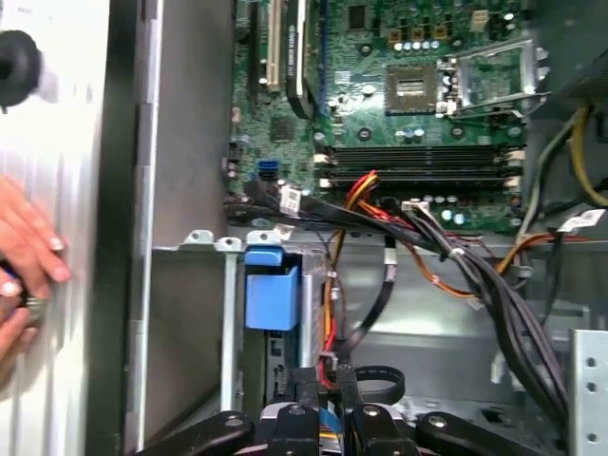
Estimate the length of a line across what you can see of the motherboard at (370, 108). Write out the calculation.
Physical size: about 24.4 cm
Edge pixels: (233, 99), (522, 118)
Apparent size = sqrt((522 - 233)^2 + (118 - 99)^2) = 290 px
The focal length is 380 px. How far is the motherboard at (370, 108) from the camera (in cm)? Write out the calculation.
Distance = focal length * physical size / apparent size = 380 * 24.4 / 290 = 32.0 cm
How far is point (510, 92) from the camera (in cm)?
29.5
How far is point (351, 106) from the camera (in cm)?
32.2
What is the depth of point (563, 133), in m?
0.283
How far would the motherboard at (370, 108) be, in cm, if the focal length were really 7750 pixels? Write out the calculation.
Distance = focal length * physical size / apparent size = 7750 * 24.4 / 290 = 652.1 cm
